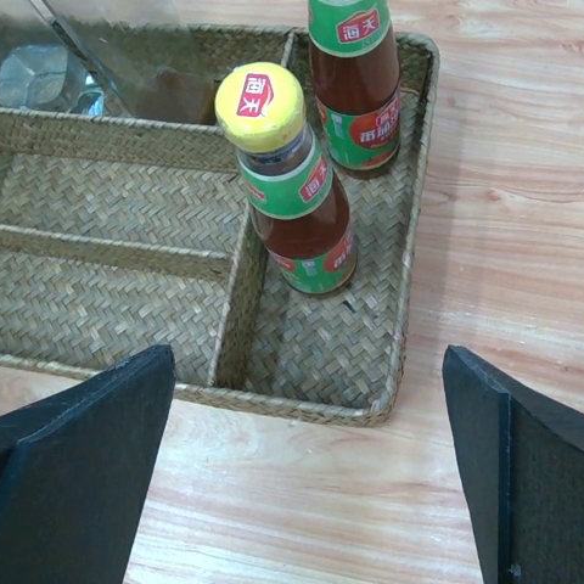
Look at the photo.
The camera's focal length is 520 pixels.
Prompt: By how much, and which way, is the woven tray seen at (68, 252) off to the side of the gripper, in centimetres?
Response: 17.9 cm left

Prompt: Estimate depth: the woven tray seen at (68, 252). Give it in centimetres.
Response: roughly 37.1 cm

